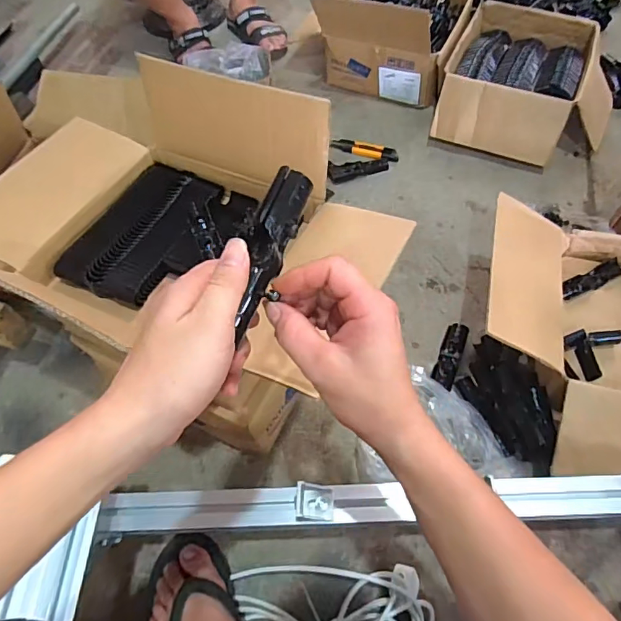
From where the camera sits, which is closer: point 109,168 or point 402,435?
point 402,435

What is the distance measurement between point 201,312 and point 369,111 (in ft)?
3.285

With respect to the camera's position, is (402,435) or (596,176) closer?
(402,435)

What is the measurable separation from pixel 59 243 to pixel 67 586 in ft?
1.391

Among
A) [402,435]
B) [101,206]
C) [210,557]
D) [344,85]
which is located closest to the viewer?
[402,435]

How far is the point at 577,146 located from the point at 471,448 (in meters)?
0.776

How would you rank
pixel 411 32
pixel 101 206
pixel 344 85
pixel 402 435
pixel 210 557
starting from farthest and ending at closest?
pixel 344 85
pixel 411 32
pixel 101 206
pixel 210 557
pixel 402 435

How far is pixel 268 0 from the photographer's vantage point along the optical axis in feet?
4.808

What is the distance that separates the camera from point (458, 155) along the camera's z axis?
1.060 m

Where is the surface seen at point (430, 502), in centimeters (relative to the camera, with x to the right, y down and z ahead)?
(7.6, 12.0, 31.2)

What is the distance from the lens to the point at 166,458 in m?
0.771

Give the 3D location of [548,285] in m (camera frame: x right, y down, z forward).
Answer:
(0.353, -0.037, 0.700)

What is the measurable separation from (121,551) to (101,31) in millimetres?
1437

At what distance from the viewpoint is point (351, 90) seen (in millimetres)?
1195

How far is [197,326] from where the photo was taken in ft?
0.883

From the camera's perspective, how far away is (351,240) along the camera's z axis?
607 millimetres

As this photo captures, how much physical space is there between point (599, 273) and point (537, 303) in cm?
21.9

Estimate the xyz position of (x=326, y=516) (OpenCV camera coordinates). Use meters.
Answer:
(0.019, 0.232, 0.569)

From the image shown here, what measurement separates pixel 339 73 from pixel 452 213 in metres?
0.487

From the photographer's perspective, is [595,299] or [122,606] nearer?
[122,606]

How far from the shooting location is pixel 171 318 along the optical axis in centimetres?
27.0

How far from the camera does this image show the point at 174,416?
0.859 ft

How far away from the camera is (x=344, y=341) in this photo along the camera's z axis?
0.305 metres
